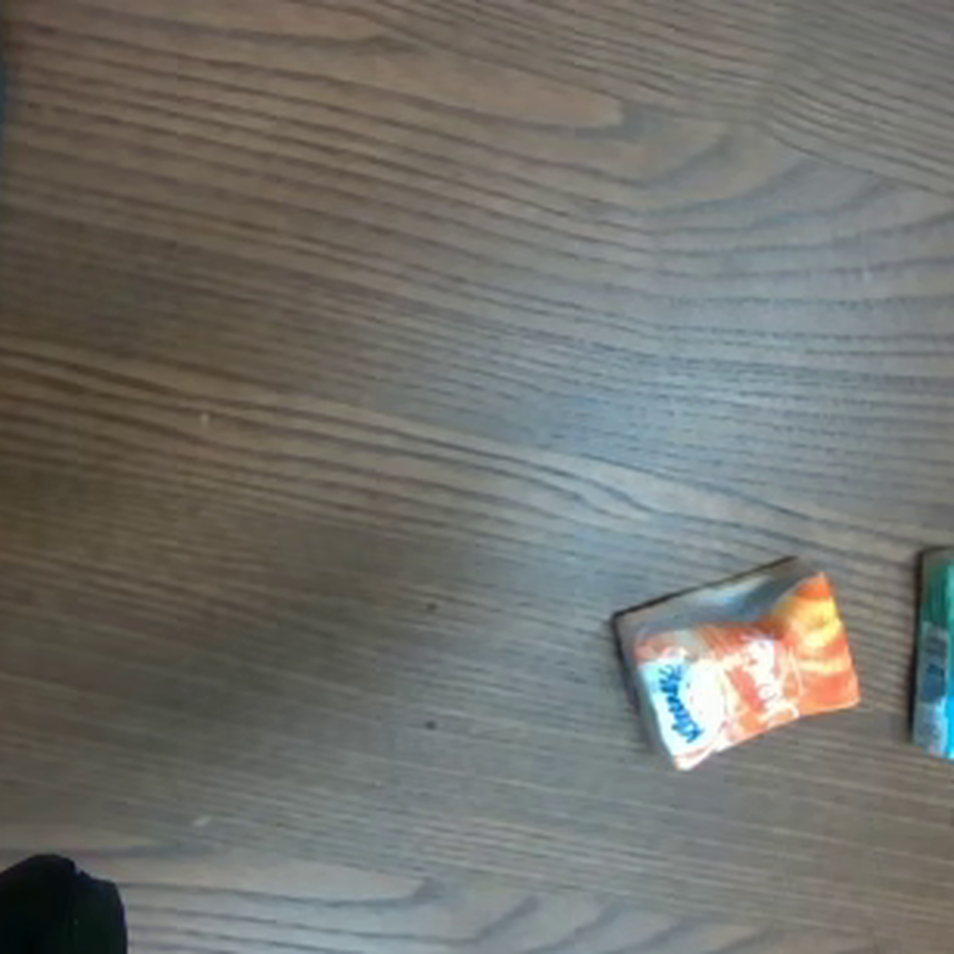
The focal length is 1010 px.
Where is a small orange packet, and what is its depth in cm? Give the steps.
Position in the image: (738, 647)
Opposite edges: (634, 697), (843, 628)
Size in pixels = sqrt((843 - 634)^2 + (697 - 628)^2) = 220 px
Physical size ≈ 7.6 cm
Depth = focal length * physical size / size in pixels = 1010 * 7.6 / 220 = 34.9 cm
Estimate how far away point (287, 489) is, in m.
0.344
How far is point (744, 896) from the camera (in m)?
0.388
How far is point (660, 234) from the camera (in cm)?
35.3
